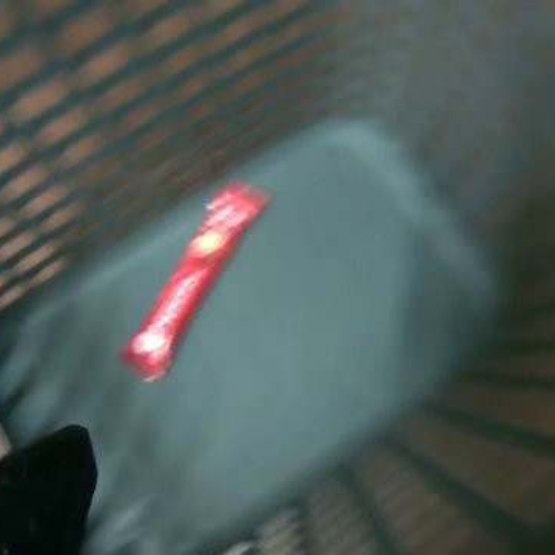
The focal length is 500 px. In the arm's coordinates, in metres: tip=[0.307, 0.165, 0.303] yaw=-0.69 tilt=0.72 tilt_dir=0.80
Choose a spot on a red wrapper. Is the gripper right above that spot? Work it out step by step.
Red wrapper: at (241, 201)
Going straight down, the gripper lands at: (299, 423)
Error right in the picture ≈ -0.049 m
Error up in the picture ≈ 0.168 m
Picture right, in the arm's axes = (cos(yaw), sin(yaw)) = (cos(-0.69), sin(-0.69)) = (0.771, -0.637)
Picture up, in the arm's axes = (-sin(yaw), cos(yaw)) = (0.637, 0.771)
Move = error right × picture right + error up × picture up = -0.049 × (0.771, -0.637) + 0.168 × (0.637, 0.771) = (0.069, 0.161) m
Goal = tip + move = (0.307, 0.165) + (0.069, 0.161) = (0.376, 0.326) m
Length of the move = √(0.069² + 0.161²) = 0.175 m
Lined up (within 0.02 m)? 0.175 ≥ 0.02, so no
